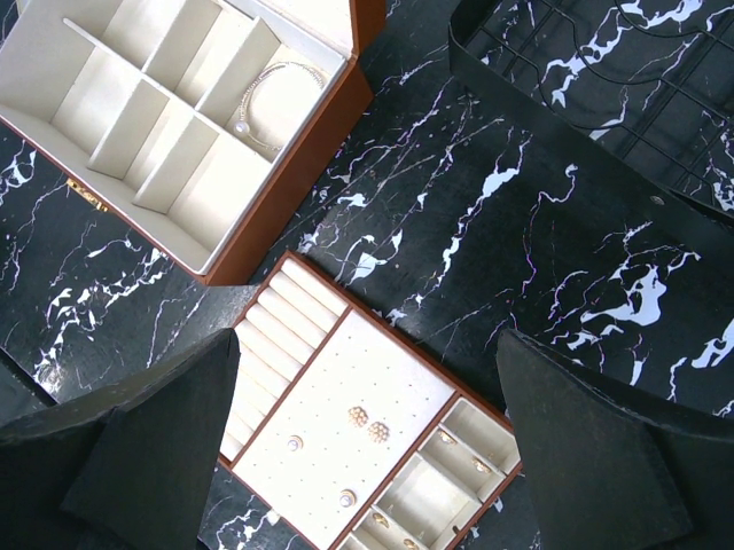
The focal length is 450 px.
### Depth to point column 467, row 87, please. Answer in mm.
315 mm

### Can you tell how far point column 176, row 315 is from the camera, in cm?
35.8 cm

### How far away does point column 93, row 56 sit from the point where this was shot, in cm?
36.8 cm

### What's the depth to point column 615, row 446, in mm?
77 mm

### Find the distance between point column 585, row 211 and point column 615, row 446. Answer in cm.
25.8 cm

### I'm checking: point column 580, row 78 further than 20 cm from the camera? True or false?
true

